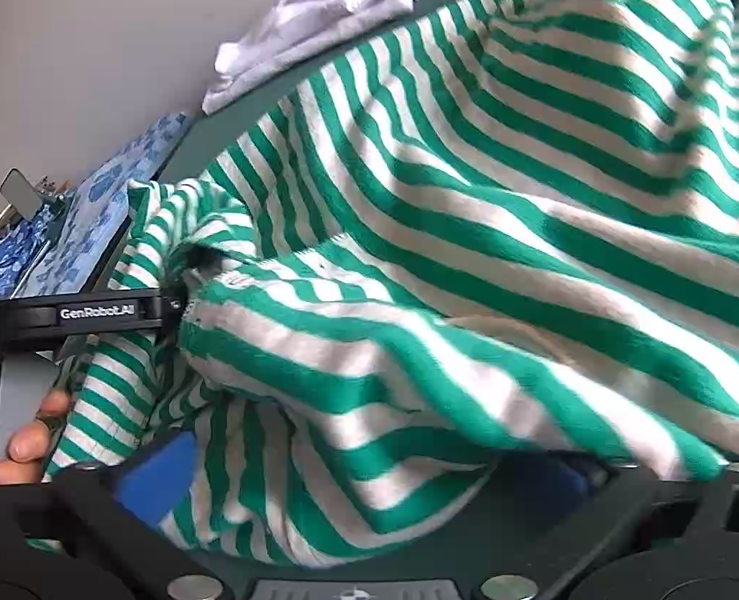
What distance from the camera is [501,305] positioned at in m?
0.18

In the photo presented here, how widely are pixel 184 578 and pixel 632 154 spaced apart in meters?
0.21

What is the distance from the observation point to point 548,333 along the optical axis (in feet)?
0.53

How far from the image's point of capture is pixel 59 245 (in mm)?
679

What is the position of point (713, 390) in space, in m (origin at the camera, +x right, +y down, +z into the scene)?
(0.093, 0.024, 0.122)

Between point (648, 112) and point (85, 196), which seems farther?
point (85, 196)

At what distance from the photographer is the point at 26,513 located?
0.222 ft

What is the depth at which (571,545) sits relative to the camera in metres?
0.07

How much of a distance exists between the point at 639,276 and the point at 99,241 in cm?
59.2

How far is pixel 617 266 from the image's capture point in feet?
0.55

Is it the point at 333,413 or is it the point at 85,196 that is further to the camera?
the point at 85,196

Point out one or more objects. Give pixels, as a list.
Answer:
- striped garment (568,210)

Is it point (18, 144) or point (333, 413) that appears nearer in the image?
point (333, 413)

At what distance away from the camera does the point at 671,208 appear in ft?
0.56

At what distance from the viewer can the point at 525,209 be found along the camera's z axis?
7.43 inches

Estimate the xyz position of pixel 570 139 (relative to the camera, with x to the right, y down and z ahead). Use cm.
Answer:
(8.9, -7.2, 21.9)

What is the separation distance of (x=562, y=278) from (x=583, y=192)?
0.204ft

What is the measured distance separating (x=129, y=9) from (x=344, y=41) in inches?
15.44
